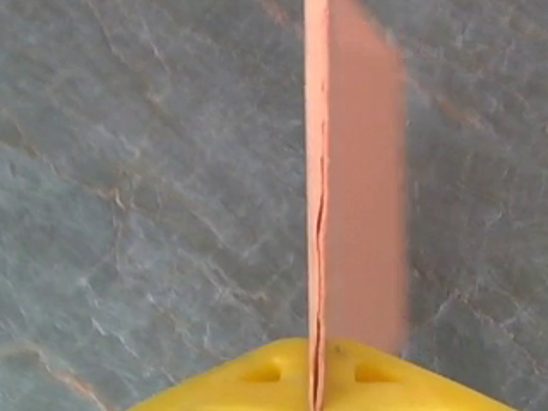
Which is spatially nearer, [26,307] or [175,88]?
[26,307]

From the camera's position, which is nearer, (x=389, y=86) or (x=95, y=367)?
(x=95, y=367)

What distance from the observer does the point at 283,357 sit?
87 mm

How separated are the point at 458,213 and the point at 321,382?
348mm

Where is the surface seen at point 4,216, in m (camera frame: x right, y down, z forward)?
(-0.156, 0.005, 0.404)

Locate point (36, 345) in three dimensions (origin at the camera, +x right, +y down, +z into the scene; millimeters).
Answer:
(-127, 74, 382)

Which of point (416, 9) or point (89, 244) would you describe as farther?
point (416, 9)

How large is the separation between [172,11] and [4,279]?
199 mm

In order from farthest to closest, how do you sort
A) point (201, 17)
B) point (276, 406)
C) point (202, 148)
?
point (201, 17), point (202, 148), point (276, 406)

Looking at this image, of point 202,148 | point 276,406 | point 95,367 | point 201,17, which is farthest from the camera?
point 201,17

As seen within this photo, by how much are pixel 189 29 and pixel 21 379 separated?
23.2cm

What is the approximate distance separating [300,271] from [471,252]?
0.104 metres

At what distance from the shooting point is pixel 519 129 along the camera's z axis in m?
0.426

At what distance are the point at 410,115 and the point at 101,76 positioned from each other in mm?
201

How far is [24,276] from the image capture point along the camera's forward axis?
39.3cm

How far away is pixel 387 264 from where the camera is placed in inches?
15.65

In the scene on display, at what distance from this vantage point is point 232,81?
17.06 inches

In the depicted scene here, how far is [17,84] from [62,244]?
11.1cm

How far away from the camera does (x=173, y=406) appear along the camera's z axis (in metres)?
0.076

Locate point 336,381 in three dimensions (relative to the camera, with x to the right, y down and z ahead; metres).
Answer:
(0.007, 0.020, 0.080)

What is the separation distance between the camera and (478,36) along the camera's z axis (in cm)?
44.7

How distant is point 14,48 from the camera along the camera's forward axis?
438 millimetres

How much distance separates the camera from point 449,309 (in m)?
0.390
